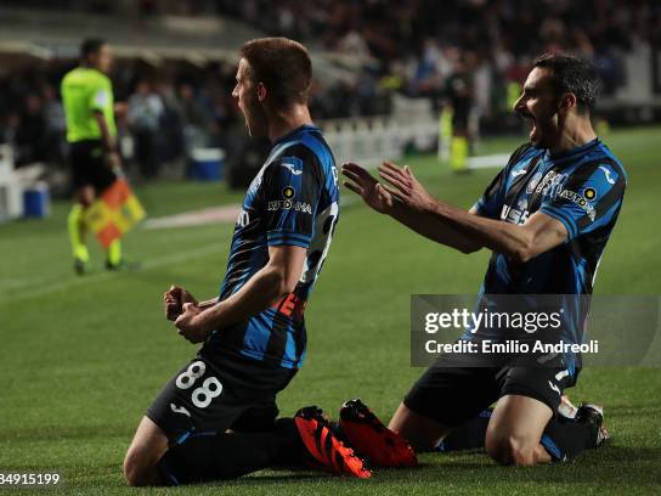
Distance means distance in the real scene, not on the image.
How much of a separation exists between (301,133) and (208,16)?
37345 millimetres

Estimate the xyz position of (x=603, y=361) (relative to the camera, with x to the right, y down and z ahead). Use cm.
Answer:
(170, 71, 833)

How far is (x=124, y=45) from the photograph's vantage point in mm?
33459

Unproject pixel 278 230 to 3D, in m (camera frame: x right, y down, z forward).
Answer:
(-0.20, -0.07, 5.26)

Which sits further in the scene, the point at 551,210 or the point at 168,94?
the point at 168,94

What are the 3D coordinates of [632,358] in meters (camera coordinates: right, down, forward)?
(1.88, 0.68, 8.29)

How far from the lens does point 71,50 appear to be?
3015 cm

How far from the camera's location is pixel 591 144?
19.6ft

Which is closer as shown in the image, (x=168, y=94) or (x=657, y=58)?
(x=168, y=94)

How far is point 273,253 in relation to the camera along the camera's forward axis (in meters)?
5.24

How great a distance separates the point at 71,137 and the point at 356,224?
4563mm

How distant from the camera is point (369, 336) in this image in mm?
9623

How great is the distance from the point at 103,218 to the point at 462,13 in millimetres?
33569

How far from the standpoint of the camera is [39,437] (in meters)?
7.01

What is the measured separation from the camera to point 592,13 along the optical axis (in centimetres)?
4579

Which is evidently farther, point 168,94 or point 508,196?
point 168,94

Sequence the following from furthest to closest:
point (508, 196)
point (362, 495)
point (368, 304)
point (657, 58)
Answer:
1. point (657, 58)
2. point (368, 304)
3. point (508, 196)
4. point (362, 495)

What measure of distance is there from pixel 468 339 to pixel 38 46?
25058 mm

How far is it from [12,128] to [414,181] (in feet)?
66.3

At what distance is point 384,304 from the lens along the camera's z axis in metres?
11.1

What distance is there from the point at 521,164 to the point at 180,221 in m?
13.3

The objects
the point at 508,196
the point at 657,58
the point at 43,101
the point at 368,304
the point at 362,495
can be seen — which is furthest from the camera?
the point at 657,58

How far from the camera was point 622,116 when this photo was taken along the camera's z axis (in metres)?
41.5
